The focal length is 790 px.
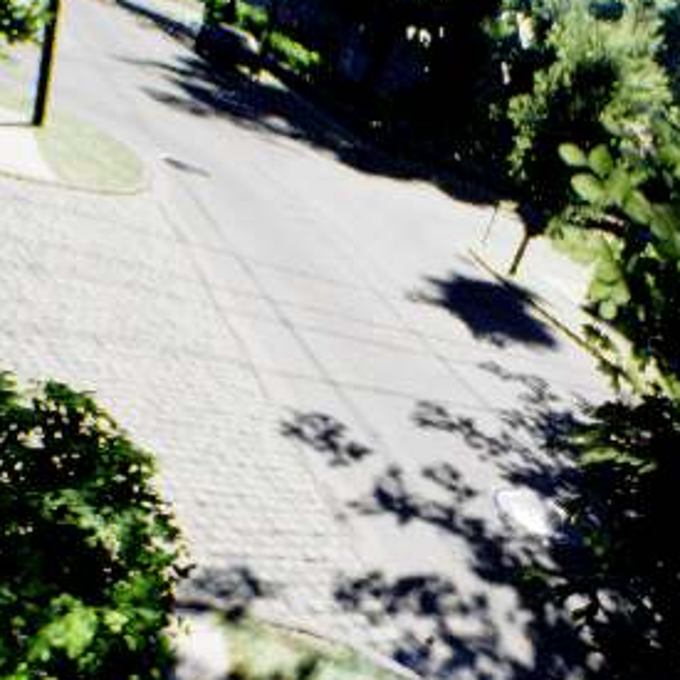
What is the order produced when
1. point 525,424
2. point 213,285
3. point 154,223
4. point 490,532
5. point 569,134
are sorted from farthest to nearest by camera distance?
point 569,134, point 154,223, point 213,285, point 525,424, point 490,532

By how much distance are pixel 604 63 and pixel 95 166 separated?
11730 mm

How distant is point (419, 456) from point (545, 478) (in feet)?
6.31

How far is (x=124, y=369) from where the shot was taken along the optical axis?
899cm

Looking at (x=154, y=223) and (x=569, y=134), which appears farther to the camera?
(x=569, y=134)

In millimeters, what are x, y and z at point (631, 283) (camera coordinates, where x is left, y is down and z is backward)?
(-1342, -257, -3605)

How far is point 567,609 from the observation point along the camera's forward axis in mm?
7282

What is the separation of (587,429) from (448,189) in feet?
104

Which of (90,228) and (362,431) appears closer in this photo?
(362,431)

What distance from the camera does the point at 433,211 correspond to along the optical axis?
27.5 m

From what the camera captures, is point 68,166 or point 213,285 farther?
point 68,166

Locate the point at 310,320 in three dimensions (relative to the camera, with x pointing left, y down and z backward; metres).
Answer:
(0.38, -0.23, -12.79)

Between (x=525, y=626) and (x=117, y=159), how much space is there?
13.6 m

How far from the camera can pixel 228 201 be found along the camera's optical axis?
713 inches

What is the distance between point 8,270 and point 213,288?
115 inches

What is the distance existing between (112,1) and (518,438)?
48.1 m

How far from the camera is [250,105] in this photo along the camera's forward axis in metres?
34.4

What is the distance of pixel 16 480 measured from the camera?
4.13 m

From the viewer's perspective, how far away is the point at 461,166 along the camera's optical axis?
3806 centimetres

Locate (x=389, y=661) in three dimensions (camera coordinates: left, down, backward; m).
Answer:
(-0.37, 2.43, -5.69)

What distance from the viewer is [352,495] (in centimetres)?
806

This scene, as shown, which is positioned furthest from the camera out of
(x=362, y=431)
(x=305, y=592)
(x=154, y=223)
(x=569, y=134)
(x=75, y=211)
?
(x=569, y=134)

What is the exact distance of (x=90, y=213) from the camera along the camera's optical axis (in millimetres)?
13732
